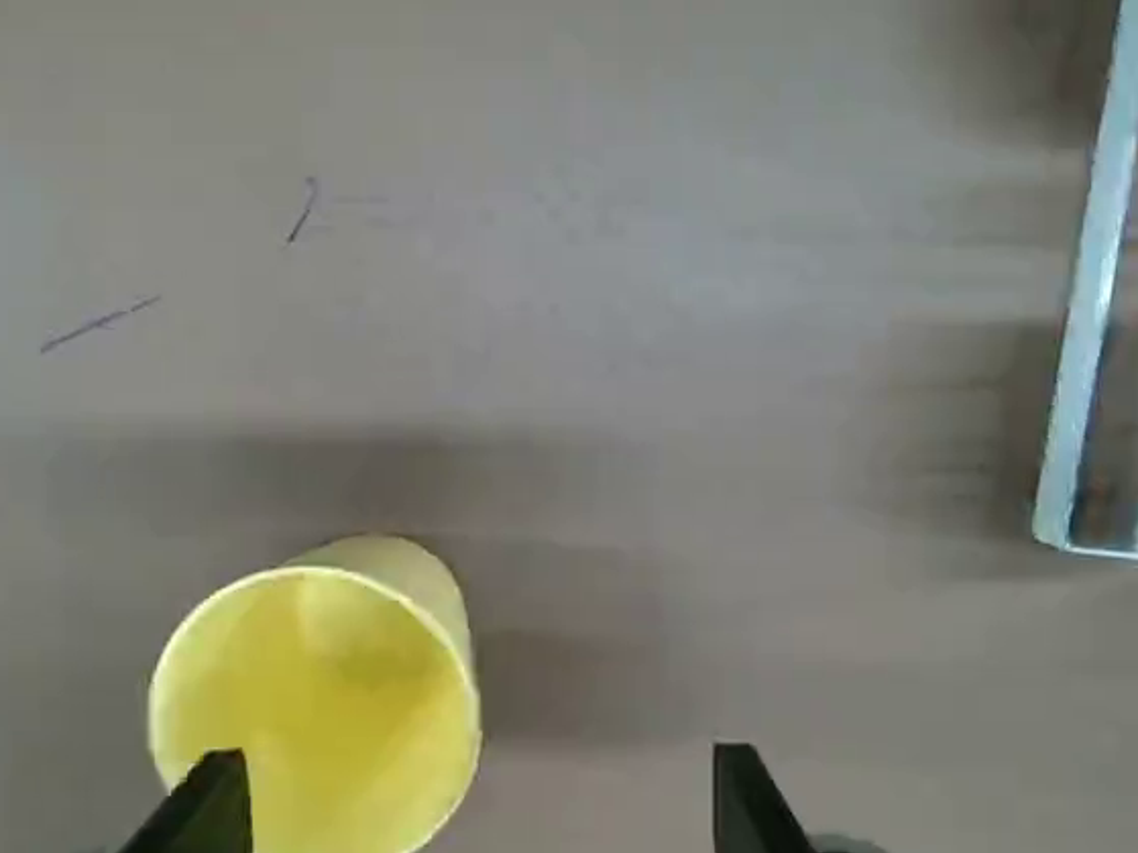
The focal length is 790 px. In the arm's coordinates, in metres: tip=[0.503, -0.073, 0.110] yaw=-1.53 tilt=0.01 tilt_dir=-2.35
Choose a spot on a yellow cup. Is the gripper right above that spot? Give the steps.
Yellow cup: pixel (314, 703)
Going straight down, the gripper lands at: (505, 598)
Error right in the picture ≈ -0.057 m
Error up in the picture ≈ -0.025 m
Picture right, in the arm's axes = (cos(yaw), sin(yaw)) = (cos(-1.53), sin(-1.53)) = (0.041, -0.999)
Picture up, in the arm's axes = (-sin(yaw), cos(yaw)) = (0.999, 0.041)
Move = error right · picture right + error up · picture up = -0.057 · (0.041, -0.999) + (-0.025) · (0.999, 0.041) = (-0.027, 0.056) m
Target = tip + move = (0.503, -0.073) + (-0.027, 0.056) = (0.476, -0.017) m
Distance to move = √((-0.027)² + 0.056²) = 0.062 m
Lined up (within 0.02 m)? 0.062 ≥ 0.02, so no
